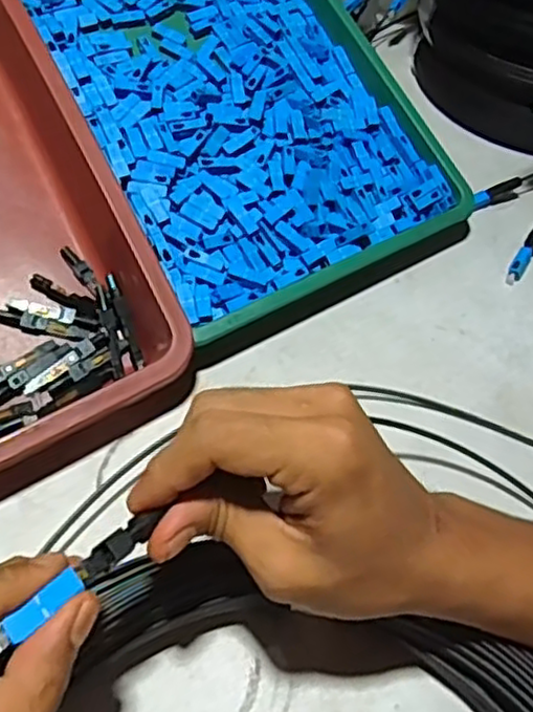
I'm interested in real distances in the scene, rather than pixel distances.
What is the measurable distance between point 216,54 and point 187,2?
5.3 cm

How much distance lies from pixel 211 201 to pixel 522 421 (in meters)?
0.233

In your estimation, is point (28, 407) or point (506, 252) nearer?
point (28, 407)

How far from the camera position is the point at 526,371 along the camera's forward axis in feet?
1.385

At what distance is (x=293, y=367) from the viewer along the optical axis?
0.424 meters

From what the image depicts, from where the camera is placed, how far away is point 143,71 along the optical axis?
1.540 ft

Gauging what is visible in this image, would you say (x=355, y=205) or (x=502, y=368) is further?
(x=355, y=205)

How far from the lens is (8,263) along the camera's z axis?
423 millimetres

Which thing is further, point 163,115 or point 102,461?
point 163,115

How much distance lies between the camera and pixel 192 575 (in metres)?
0.316

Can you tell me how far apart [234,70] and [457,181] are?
0.181m

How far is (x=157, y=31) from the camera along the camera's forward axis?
1.600 ft

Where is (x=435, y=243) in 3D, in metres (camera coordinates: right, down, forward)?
(0.121, -0.081, 0.485)

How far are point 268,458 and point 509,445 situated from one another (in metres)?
0.200

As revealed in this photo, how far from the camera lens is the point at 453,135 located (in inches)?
22.47

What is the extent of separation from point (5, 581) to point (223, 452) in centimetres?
7.5

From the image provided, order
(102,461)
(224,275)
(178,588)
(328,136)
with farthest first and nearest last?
(328,136), (224,275), (102,461), (178,588)

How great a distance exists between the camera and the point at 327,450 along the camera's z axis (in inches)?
9.45

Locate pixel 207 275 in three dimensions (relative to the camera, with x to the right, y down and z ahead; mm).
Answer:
(-35, -51, 425)

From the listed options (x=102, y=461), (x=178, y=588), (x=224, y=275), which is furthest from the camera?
(x=224, y=275)

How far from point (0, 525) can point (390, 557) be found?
20.4 centimetres

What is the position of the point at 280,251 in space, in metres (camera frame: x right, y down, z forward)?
(0.009, -0.069, 0.447)

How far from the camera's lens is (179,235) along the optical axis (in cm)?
43.4
